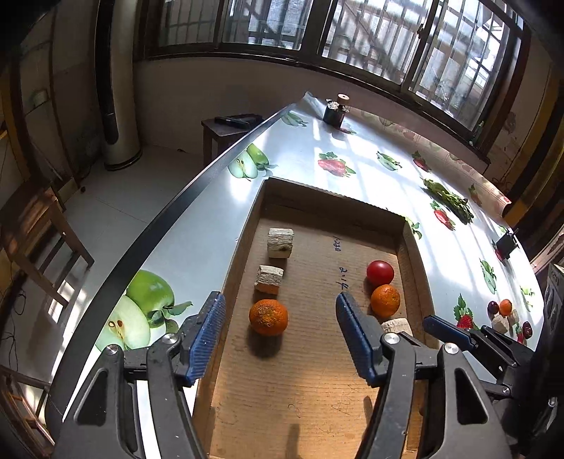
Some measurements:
Q: Which sits in front relative to the camera, the surface at column 376, row 229 or the surface at column 344, row 143?
A: surface at column 376, row 229
Q: Is the surface at column 451, row 295 in excess of 11 centimetres from the lens? (Y/N)
A: Y
Q: Report the depth difference of the surface at column 128, row 221 with respect to the surface at column 275, row 401. In cm, please. Number only.
A: 94.4
Q: Which one is less deep in the scene, the surface at column 162, row 111 or the surface at column 386, row 340?
A: surface at column 386, row 340
Q: What's the as-the-crow-flies distance from the surface at column 386, row 340 to the surface at column 275, row 401? In cm, please. Number only.
A: 12.1
